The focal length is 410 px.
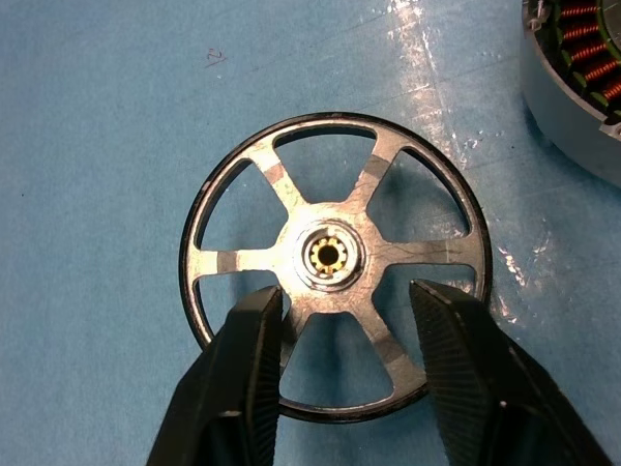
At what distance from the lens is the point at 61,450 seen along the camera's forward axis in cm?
15.3

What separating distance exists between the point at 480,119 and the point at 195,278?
0.101 m

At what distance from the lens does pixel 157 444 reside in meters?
0.060

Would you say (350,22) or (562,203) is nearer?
(562,203)

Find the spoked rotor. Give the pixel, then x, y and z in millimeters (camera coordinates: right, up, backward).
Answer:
(330, 260), at (5, -7, -107)

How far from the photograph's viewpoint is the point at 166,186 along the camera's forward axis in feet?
0.545

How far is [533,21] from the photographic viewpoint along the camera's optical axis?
0.101 m

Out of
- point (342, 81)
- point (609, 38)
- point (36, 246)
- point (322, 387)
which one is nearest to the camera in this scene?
point (609, 38)

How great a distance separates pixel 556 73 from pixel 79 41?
0.219 m

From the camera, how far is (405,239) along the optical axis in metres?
0.126

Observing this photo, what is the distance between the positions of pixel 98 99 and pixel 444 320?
0.612 feet

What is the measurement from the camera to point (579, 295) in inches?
4.20

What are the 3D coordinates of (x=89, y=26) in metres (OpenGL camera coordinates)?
(-0.114, 0.107, -0.211)

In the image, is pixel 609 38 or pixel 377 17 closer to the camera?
pixel 609 38

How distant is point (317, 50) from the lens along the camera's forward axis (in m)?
0.158

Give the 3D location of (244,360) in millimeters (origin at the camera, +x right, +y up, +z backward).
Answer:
(-12, -23, -72)

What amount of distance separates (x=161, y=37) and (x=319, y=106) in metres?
0.093

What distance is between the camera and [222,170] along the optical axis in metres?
0.126
